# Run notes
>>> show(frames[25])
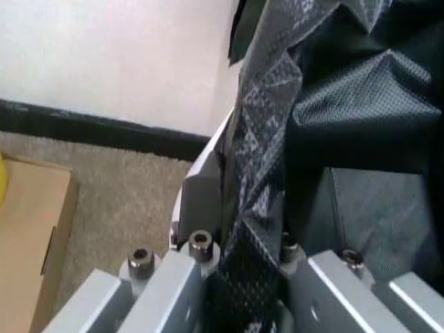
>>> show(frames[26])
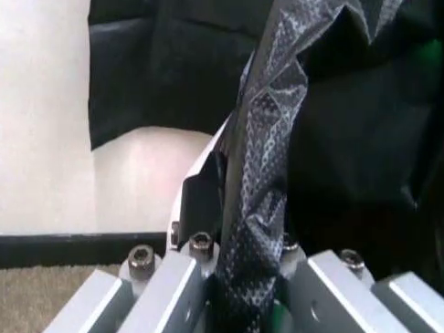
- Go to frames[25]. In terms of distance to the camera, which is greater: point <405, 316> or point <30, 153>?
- Probably point <30, 153>.
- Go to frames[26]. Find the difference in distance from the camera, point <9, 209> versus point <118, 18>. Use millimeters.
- Point <9, 209> is farther by 106 mm.
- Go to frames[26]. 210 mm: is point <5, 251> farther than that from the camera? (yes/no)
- Yes
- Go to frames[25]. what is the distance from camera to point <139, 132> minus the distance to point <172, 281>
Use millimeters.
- Point <139, 132> is farther by 408 mm.
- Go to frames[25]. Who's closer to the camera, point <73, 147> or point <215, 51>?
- Closer: point <215, 51>
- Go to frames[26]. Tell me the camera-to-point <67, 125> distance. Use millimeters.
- Somewhere near 377 mm.
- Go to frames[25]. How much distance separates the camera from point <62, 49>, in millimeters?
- It's 381 mm away.
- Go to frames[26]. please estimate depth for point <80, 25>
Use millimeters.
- Point <80, 25> sits about 331 mm away.
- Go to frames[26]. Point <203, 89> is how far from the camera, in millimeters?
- It's roughly 388 mm from the lens.
